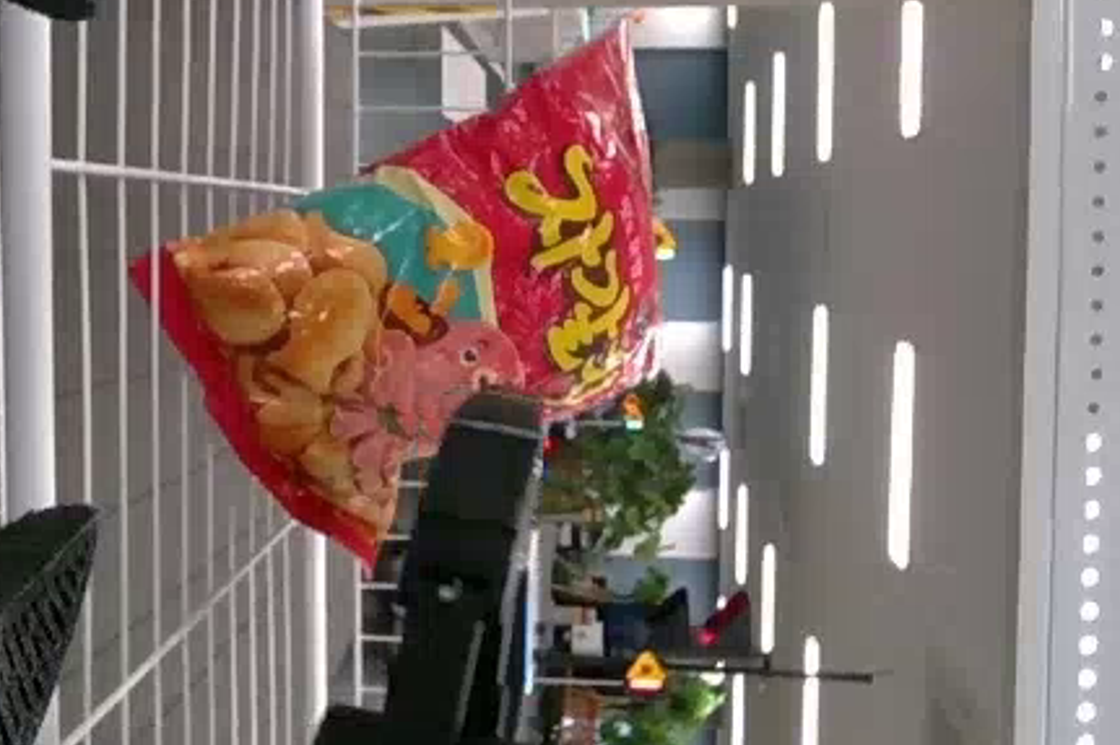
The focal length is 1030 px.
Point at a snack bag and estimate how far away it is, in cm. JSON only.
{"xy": [487, 258], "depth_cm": 39.0}
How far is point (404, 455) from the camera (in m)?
0.397
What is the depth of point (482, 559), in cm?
23.1
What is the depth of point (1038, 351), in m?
0.474
